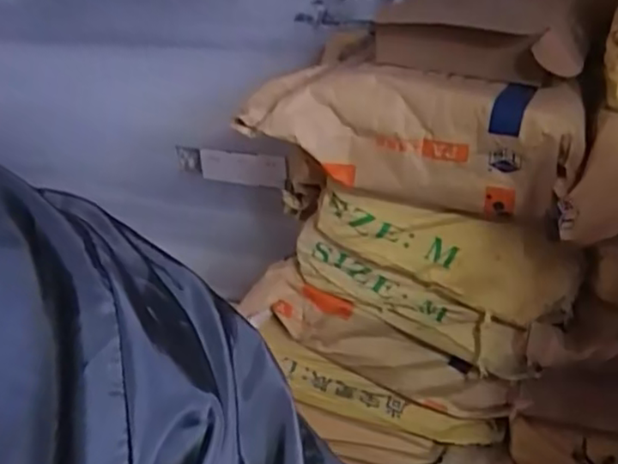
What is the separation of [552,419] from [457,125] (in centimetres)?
55.7

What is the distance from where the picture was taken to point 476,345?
1129 millimetres

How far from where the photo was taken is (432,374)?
124.8 cm

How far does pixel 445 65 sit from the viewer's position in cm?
102.3

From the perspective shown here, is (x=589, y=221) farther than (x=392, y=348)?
No

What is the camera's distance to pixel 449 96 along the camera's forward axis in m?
0.97

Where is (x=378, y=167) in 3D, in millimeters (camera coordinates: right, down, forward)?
(110, -100, 1010)

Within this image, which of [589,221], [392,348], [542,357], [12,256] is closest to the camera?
[12,256]

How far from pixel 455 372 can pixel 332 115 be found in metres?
0.55

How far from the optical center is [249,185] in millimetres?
1903

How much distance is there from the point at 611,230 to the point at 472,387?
0.49 m

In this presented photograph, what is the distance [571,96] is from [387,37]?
1.043 ft

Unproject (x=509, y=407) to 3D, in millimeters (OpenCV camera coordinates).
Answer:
(369, 323, 1183)

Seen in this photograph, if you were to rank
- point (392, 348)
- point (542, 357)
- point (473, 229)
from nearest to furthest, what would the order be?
1. point (542, 357)
2. point (473, 229)
3. point (392, 348)

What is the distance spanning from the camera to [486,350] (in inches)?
43.97

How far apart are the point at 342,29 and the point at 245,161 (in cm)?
49.9

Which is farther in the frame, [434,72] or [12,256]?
[434,72]

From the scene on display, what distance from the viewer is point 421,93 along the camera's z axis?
38.88 inches

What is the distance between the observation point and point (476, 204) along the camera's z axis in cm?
99.5

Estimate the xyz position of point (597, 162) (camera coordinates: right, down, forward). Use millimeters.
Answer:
(425, -102, 944)

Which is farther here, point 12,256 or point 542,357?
point 542,357

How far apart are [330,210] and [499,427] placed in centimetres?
54.5

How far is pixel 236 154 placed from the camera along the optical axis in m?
1.87
